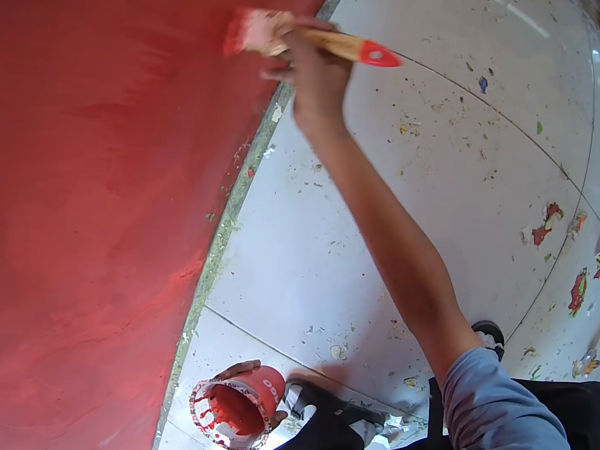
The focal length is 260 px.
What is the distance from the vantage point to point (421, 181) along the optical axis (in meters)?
0.384

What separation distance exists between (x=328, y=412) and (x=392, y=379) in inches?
5.65

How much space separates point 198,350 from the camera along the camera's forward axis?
0.546 m

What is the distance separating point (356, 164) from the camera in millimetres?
233

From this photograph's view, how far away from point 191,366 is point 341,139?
2.077ft

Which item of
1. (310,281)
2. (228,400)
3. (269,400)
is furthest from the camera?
(310,281)

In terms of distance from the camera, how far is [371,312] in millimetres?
439

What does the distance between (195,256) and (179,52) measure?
1.123ft

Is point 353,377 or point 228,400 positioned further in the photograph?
point 353,377

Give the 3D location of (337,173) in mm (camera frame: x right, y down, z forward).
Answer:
(36, -50, 249)

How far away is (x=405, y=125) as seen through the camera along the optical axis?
1.236 ft

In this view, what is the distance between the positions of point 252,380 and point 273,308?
24.0cm

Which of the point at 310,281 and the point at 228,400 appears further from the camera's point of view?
the point at 310,281

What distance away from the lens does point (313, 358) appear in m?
0.478

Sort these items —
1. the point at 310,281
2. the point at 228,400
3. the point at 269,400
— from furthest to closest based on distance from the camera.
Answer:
the point at 310,281 > the point at 228,400 > the point at 269,400

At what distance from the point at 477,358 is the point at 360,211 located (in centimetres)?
18.2

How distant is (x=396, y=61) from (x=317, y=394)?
1.837ft

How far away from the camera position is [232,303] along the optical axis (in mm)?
499

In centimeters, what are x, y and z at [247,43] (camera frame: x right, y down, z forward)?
(-4.9, -18.8, 22.0)

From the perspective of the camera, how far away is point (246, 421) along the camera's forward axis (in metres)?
0.253

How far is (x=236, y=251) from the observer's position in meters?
0.481

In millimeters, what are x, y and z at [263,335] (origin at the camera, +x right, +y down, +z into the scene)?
(-72, 222, 494)
